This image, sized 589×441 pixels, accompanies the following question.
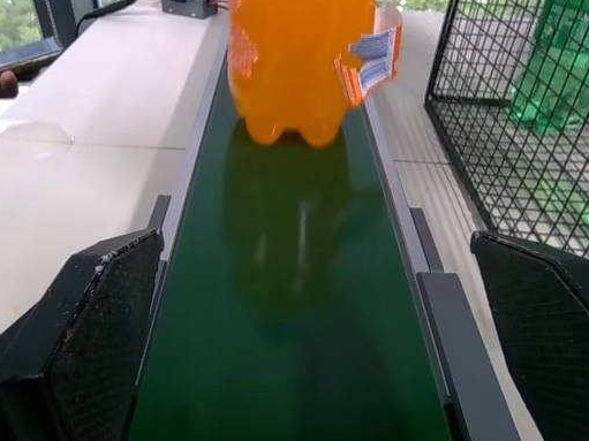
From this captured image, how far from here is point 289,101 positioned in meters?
0.207

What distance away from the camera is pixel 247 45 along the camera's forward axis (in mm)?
199

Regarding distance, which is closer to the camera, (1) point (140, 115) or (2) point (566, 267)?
(2) point (566, 267)

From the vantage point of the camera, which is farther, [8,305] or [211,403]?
[8,305]

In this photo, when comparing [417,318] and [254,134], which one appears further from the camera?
[254,134]

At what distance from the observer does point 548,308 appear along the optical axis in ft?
0.250

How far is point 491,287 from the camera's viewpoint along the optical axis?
0.097 m

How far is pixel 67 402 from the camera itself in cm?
5.9

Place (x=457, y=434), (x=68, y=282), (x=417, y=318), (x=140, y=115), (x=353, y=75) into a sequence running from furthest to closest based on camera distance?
(x=140, y=115) → (x=353, y=75) → (x=417, y=318) → (x=457, y=434) → (x=68, y=282)

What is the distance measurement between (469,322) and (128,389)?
10.2 centimetres

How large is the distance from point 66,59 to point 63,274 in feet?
1.676

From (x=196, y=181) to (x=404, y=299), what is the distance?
0.332 ft

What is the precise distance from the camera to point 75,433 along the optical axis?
0.199ft

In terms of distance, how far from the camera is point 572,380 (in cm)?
7.0

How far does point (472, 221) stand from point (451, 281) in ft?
0.454

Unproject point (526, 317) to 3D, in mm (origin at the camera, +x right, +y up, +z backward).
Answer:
(42, -17, -83)

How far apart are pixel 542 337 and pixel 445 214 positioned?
0.205 meters

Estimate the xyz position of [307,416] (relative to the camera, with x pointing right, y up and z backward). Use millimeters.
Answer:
(3, -51, -119)

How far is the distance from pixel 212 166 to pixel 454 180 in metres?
0.182

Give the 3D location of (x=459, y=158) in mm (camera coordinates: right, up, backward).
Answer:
(122, 47, -342)

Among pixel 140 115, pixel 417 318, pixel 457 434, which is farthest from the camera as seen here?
pixel 140 115

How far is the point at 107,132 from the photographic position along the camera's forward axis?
1.131 ft

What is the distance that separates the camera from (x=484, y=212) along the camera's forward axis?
289mm
